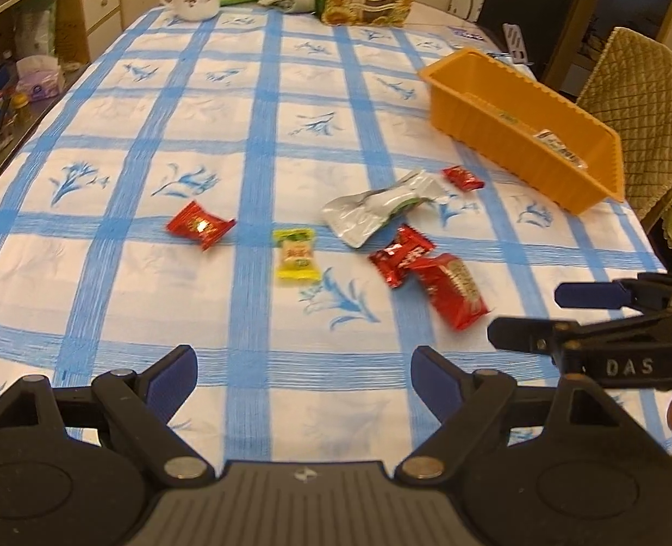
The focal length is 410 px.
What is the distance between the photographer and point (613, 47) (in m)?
0.792

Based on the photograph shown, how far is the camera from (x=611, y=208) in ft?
1.523

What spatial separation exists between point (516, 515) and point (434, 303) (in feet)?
0.858

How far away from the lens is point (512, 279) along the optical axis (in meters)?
0.344

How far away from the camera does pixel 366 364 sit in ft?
0.886

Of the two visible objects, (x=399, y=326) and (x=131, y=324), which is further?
(x=399, y=326)

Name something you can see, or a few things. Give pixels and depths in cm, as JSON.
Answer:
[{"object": "small red candy", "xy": [200, 224], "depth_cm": 29.5}, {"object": "yellow candy", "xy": [297, 254], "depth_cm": 30.1}, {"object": "red wafer packet", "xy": [401, 254], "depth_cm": 31.4}, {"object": "larger red snack pack", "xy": [453, 290], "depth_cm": 28.8}, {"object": "silver pouch", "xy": [384, 206], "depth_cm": 33.4}, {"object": "orange tray", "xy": [506, 137], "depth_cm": 41.0}]

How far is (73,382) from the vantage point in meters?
0.217

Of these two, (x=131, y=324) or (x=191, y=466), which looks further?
(x=131, y=324)

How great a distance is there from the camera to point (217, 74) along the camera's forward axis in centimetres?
46.6

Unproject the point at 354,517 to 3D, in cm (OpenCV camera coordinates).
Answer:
(0.3, 3.5, 5.1)

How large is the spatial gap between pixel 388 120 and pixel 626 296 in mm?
337

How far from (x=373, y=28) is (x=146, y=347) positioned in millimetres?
702

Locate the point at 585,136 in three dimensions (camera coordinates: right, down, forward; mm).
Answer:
(378, -197, 501)

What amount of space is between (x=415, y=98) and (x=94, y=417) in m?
0.536

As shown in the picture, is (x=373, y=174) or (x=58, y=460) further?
(x=373, y=174)

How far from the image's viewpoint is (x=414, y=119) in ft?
1.559

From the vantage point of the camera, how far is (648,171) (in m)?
0.759
